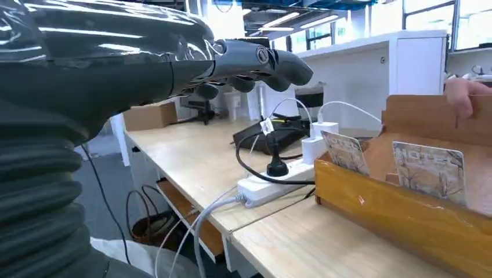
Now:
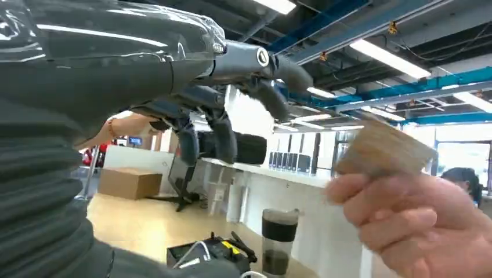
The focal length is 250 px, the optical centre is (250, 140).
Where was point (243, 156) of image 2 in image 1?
hidden
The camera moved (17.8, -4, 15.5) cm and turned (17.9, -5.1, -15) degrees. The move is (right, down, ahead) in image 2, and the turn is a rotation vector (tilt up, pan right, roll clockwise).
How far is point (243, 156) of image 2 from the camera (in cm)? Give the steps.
Match in image 1: hidden, so can't triangulate
Estimated depth ≈ 93.2 cm
